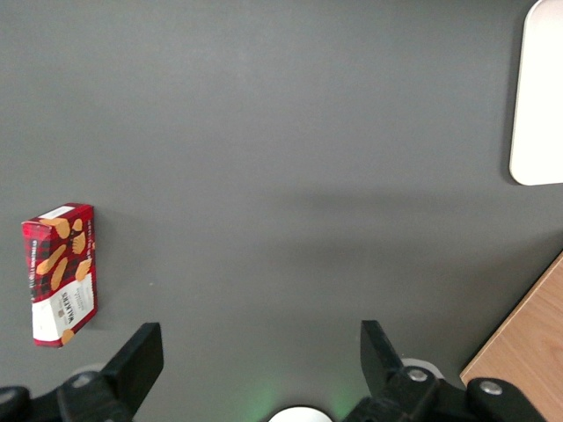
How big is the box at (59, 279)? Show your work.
Physical span ≈ 22.2 cm
Edge pixels: (57, 208), (62, 345)
Span in pixels = √((62 - 57)² + (345 - 208)²) = 137 px
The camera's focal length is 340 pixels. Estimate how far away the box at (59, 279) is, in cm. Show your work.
Depth = focal length × physical span / span in pixels = 340 × 22.2 / 137 = 55.1 cm
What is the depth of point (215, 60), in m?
0.50
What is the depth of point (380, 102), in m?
0.51
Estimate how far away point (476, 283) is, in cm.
59.8
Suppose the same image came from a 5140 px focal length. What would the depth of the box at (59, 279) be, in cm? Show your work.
Depth = focal length × physical span / span in pixels = 5140 × 22.2 / 137 = 832.9 cm
